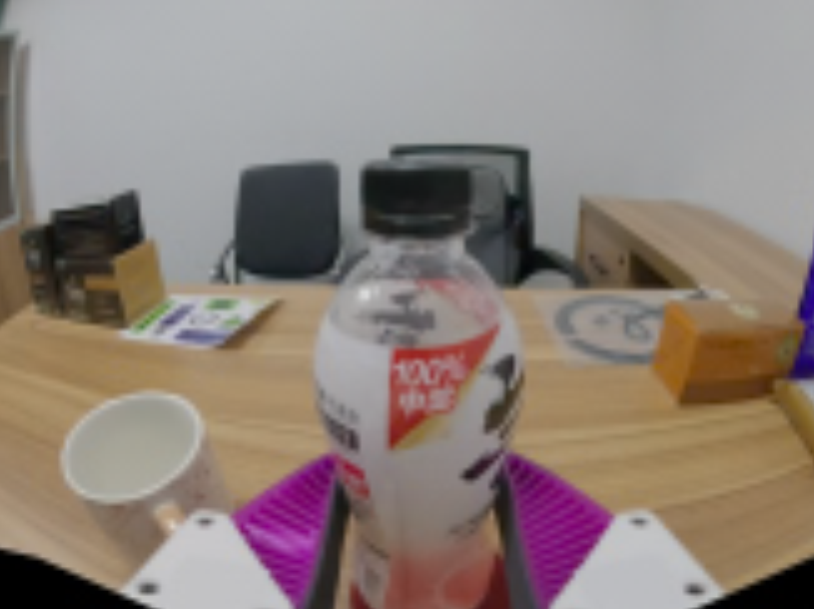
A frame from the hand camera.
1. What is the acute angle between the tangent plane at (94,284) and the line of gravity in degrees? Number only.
1
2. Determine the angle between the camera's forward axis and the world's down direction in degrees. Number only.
66
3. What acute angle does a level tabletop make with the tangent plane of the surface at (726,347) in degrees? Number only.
85
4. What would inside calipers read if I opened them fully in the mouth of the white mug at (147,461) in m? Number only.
0.085
